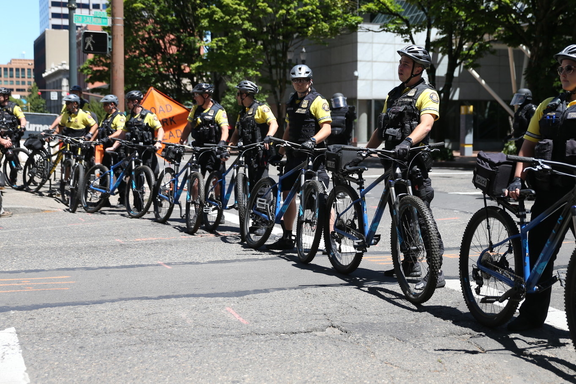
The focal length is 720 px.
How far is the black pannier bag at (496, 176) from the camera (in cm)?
485.9
